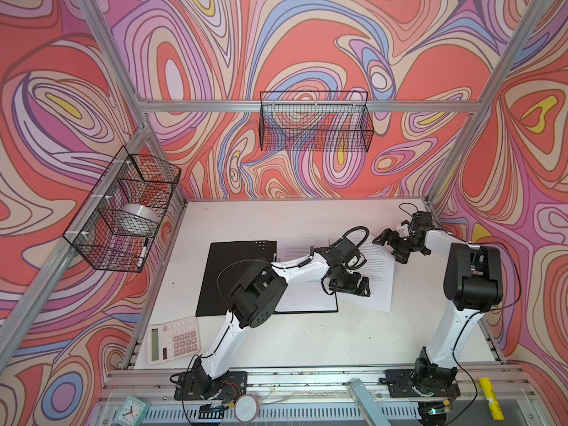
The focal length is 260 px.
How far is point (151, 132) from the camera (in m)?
0.974
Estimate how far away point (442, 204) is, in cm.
121.1
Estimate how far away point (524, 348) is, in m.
0.766
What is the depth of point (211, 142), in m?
1.050
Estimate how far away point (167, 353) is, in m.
0.783
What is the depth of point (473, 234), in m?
0.998
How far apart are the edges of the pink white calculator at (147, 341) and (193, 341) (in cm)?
13.3
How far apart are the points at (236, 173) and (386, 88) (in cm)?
67.8
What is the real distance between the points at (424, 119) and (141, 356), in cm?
127.5
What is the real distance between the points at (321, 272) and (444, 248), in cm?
32.0
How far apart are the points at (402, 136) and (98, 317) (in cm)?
121.0
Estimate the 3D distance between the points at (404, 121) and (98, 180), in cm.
103.7
